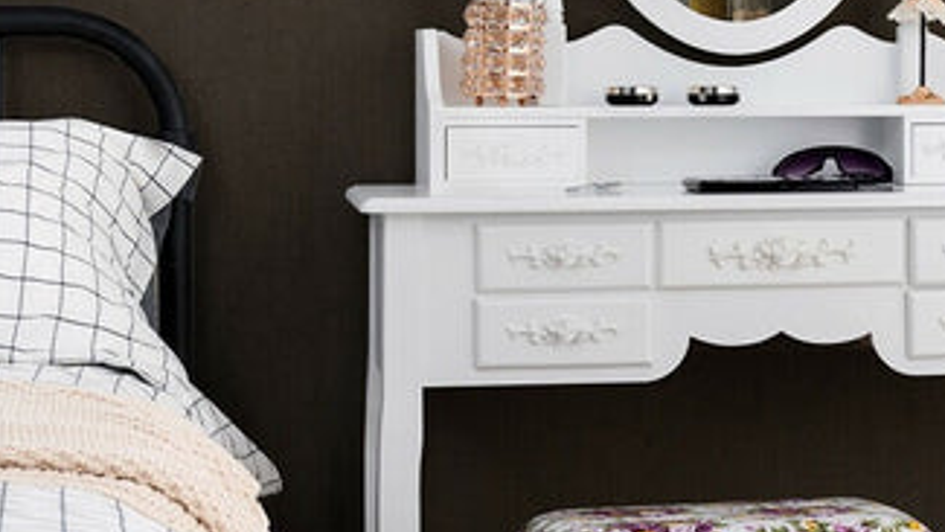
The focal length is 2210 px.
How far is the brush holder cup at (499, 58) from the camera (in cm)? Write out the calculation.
Endpoints: (502, 0), (502, 107)
True span ≈ 14.5 cm
Apparent span = 107 − 0 = 107 px
Depth = focal length × true span / apparent span = 2210 × 14.5 / 107 = 299.5 cm
